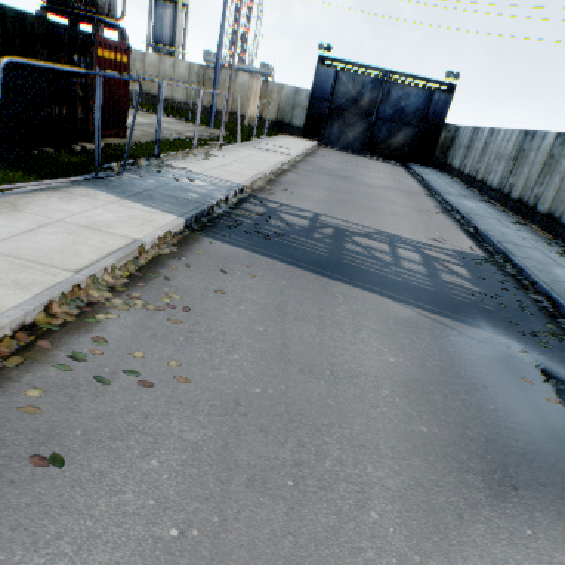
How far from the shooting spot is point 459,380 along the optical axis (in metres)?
5.78

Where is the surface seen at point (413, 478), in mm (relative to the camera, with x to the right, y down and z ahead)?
(1115, 1675, 3839)

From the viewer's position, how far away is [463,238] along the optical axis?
15046mm

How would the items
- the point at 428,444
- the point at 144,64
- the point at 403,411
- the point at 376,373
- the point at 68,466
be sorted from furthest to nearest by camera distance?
the point at 144,64
the point at 376,373
the point at 403,411
the point at 428,444
the point at 68,466

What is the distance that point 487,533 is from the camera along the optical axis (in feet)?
11.2

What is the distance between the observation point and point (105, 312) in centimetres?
556

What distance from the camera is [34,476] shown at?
304cm

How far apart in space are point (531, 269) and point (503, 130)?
60.7ft

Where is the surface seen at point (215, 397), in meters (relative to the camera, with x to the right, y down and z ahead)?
(-0.64, 1.11, 4.38)

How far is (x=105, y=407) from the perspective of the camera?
12.8 feet

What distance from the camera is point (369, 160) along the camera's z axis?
124 feet

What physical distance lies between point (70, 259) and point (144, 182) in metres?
6.05

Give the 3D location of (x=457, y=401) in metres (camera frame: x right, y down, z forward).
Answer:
(1.99, 1.37, 5.27)

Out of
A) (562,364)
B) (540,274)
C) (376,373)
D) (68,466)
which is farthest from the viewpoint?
(540,274)

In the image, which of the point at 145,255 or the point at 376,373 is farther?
the point at 145,255

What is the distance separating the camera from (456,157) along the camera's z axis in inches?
1481

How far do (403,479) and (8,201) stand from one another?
777 centimetres

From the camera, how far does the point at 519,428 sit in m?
4.99

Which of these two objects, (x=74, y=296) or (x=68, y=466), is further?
(x=74, y=296)

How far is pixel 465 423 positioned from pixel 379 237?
326 inches

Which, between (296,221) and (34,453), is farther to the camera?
(296,221)

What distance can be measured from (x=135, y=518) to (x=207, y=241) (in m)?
6.67

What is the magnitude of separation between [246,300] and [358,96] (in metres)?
38.4
